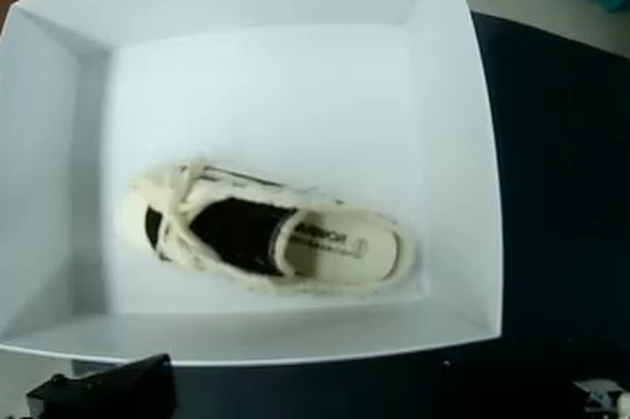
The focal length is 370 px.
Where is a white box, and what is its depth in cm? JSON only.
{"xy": [303, 59], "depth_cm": 34.0}
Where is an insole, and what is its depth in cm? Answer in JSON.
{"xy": [335, 246], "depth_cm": 31.7}
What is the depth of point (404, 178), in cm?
34.5
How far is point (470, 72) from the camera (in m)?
0.219
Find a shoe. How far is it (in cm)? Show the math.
Position in the image: (265, 233)
Endpoints: (253, 287), (279, 184)
Size in pixels = √((279 − 253)² + (287 − 184)²) = 106 px
Real size ≈ 8.0 cm
Depth = focal length × real size / size in pixels = 370 × 8.0 / 106 = 27.9 cm
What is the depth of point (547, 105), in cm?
35.1
